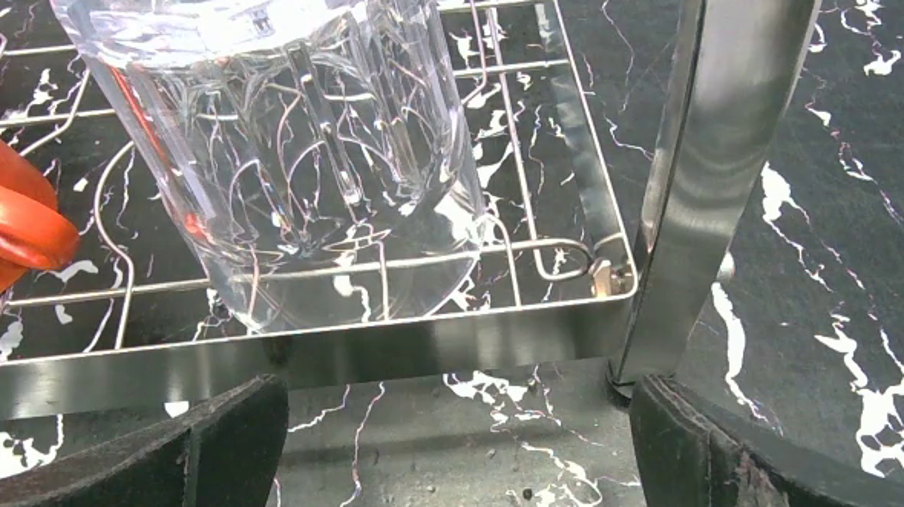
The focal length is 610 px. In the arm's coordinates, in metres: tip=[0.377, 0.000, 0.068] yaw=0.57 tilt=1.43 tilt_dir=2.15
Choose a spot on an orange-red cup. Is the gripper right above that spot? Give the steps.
Orange-red cup: pixel (39, 239)
Going straight down, the gripper lands at: (474, 458)
Error right in the picture ≈ -0.115 m
Error up in the picture ≈ 0.041 m
Picture right, in the arm's axes = (cos(yaw), sin(yaw)) = (cos(0.57), sin(0.57)) = (0.842, 0.540)
Picture up, in the arm's axes = (-sin(yaw), cos(yaw)) = (-0.540, 0.842)
Move = error right × picture right + error up × picture up = -0.115 × (0.842, 0.540) + 0.041 × (-0.540, 0.842) = (-0.119, -0.028) m
Goal = tip + move = (0.377, 0.000) + (-0.119, -0.028) = (0.258, -0.028) m
Length of the move = √((-0.119)² + (-0.028)²) = 0.122 m
Lined up (within 0.02 m)? 0.122 ≥ 0.02, so no
